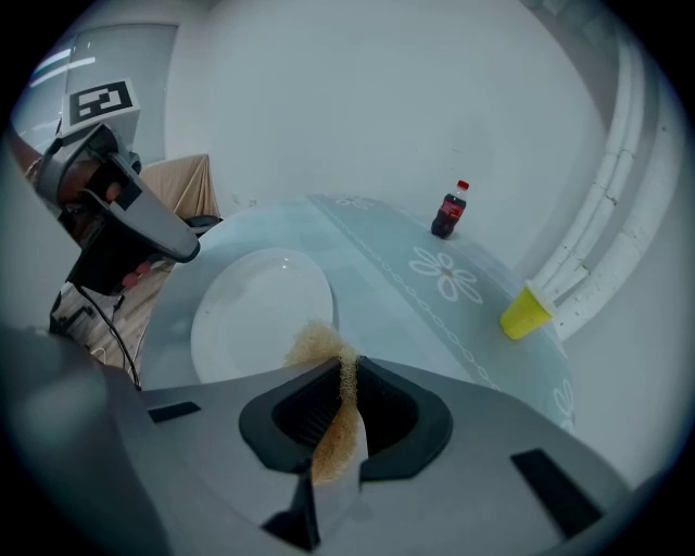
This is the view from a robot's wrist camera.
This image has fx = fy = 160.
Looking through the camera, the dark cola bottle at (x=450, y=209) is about 14.3 in away.
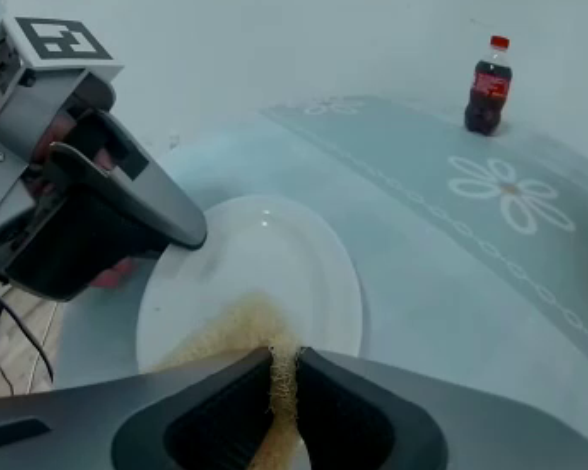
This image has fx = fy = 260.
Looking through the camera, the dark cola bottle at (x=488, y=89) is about 12.4 in away.
